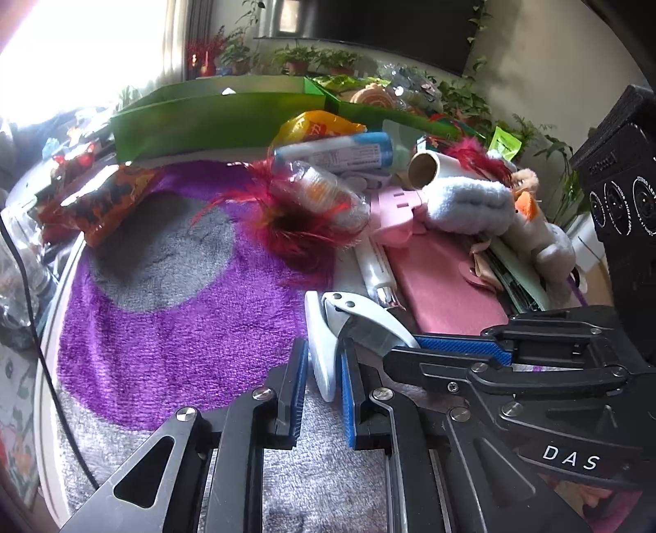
Depth-wise, how much farther is the spot at pixel (210,231) than the spot at pixel (476,314) (inches)? Round it.
-> 1 in
Of the two, the spot at pixel (297,352) and the spot at pixel (302,271), which is closest to the camera?
Options: the spot at pixel (302,271) | the spot at pixel (297,352)
-> the spot at pixel (297,352)
The spot at pixel (422,342) and the spot at pixel (476,285): distance?
Options: 5 in | 3 in
-> 3 in
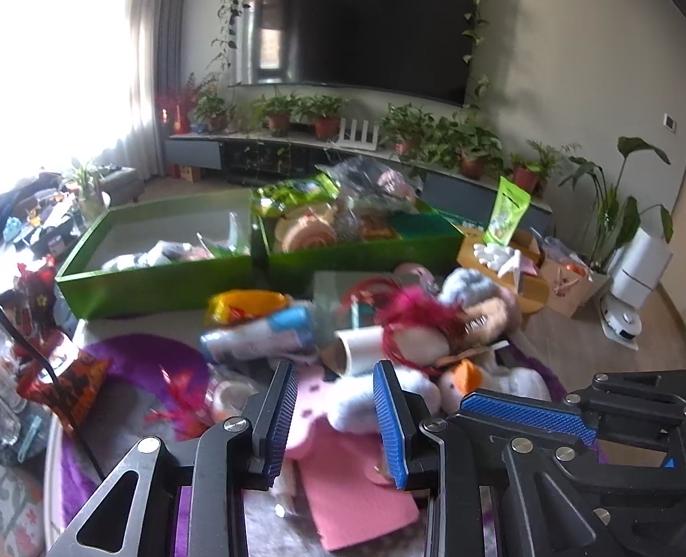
Depth-wise, how much farther is the spot at pixel (300,167) than the spot at pixel (311,322)?
Options: 56 in | 30 in
-> 56 in
Of the two, the spot at pixel (443,48) and the spot at pixel (499,423), which is closest to the camera?
Options: the spot at pixel (443,48) | the spot at pixel (499,423)
-> the spot at pixel (499,423)
The spot at pixel (443,48) and the spot at pixel (311,322): distance?
Options: 63 in | 40 in
-> 63 in
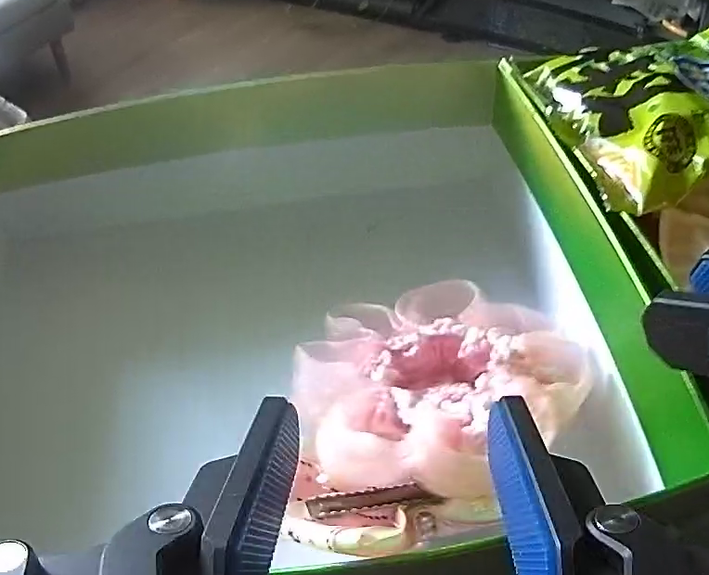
Depth-wise, how much farther is the spot at pixel (470,69) than the spot at pixel (115,542)?
Options: 7 in | 4 in
-> 7 in
Of the two, the spot at pixel (101,62) and the spot at pixel (143,174), which is closest to the camera?
Options: the spot at pixel (143,174) | the spot at pixel (101,62)
-> the spot at pixel (143,174)
The spot at pixel (508,46) and the spot at pixel (115,542): distance?
Options: 58 in | 33 in | 100 in
-> 58 in
